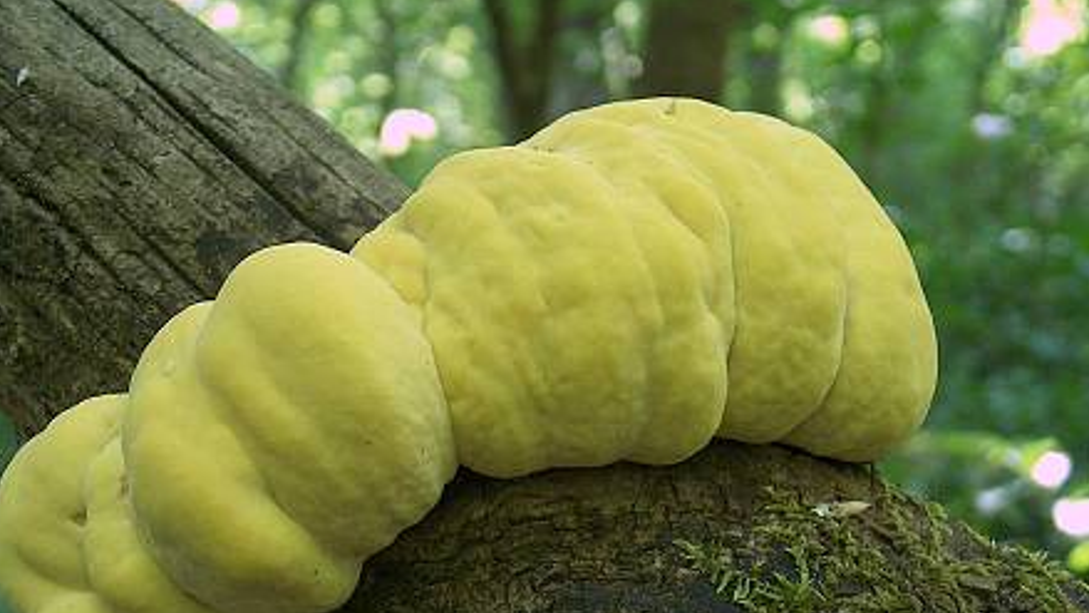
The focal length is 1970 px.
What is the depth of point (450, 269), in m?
0.602
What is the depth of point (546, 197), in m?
0.598
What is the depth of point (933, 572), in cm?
62.8
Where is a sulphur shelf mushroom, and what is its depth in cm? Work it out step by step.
Location: (432, 383)
Edge pixels: (16, 606), (871, 197)
Size in pixels = sqrt((871 - 16)^2 + (606 - 197)^2) = 948 px
True size: about 29.0 cm
Distance from the camera = focal length * true size / size in pixels = 1970 * 29.0 / 948 = 60.3 cm
